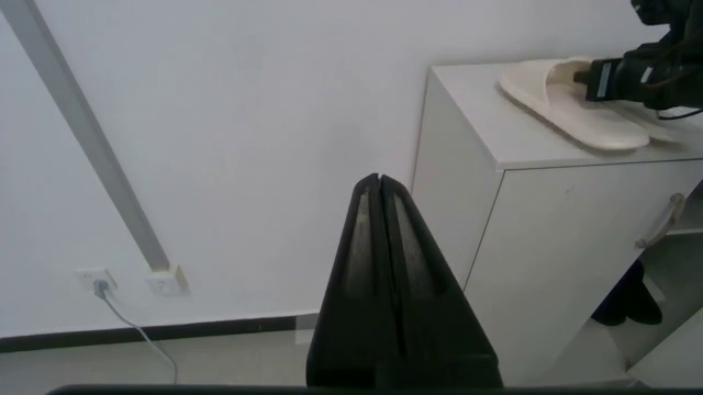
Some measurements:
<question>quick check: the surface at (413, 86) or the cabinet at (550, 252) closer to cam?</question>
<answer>the cabinet at (550, 252)</answer>
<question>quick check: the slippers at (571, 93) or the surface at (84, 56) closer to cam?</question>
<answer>the slippers at (571, 93)</answer>
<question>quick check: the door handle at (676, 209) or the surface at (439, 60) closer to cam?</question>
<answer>the door handle at (676, 209)</answer>
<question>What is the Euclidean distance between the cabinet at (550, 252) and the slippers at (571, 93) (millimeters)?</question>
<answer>It comes to 185 mm.</answer>
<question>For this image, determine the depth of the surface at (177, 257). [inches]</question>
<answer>About 28.7 in.</answer>
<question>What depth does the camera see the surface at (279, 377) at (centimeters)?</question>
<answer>It's roughly 83.7 cm from the lens.</answer>
